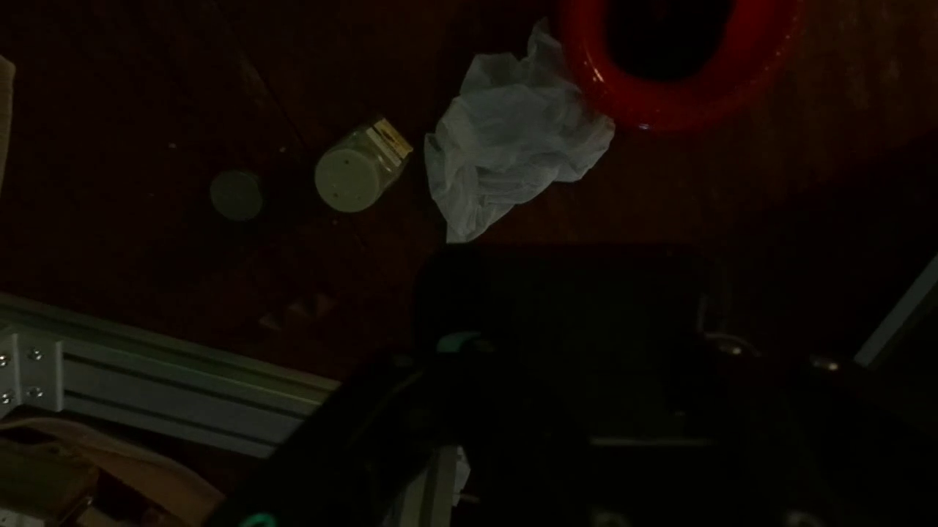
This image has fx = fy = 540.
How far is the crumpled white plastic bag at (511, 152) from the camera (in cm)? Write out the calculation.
True span ~ 10.8 cm
Opposite edges: (466, 72), (537, 196)
Apparent span = sqrt((537 - 466)**2 + (196 - 72)**2) = 143 px
Distance from the camera = focal length * true span / apparent span = 540 * 10.8 / 143 = 40.8 cm
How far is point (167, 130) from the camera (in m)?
0.424
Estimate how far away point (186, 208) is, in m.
0.450
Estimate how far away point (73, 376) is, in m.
0.472
